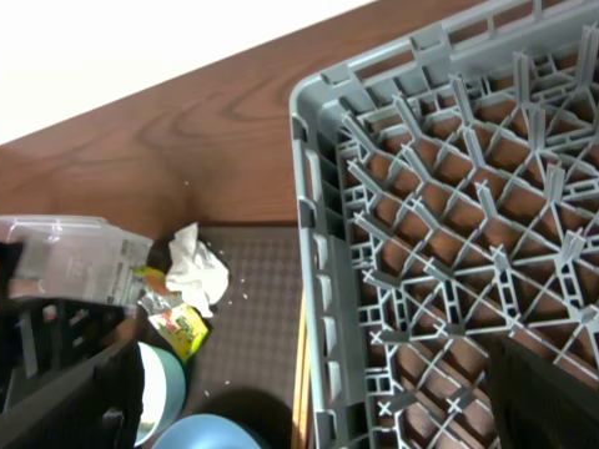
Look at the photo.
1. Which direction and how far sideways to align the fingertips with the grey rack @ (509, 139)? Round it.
19 cm to the right
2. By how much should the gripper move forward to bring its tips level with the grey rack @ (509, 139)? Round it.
33 cm
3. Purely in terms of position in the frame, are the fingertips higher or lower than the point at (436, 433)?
higher
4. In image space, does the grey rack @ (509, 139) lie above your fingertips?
yes
